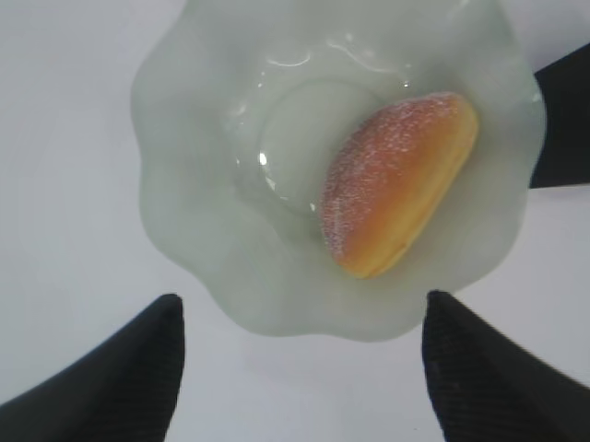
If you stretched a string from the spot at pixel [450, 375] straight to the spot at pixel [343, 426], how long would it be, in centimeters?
approx. 21.9 cm
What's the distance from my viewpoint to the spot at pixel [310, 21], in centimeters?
approx. 27.2 cm
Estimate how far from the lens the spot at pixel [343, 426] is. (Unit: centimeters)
approx. 29.5 cm
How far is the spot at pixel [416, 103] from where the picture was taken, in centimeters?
approx. 24.2 cm
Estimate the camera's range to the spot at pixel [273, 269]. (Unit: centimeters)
approx. 27.8 cm
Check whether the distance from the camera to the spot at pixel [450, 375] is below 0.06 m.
no
